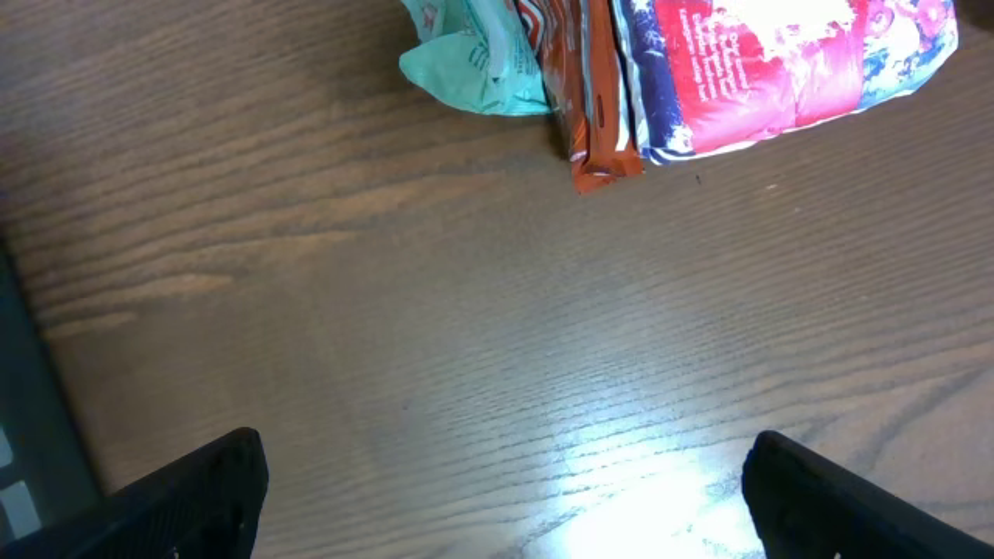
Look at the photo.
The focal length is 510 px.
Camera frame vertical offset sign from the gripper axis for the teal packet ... up
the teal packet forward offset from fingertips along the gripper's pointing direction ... 17.3 cm
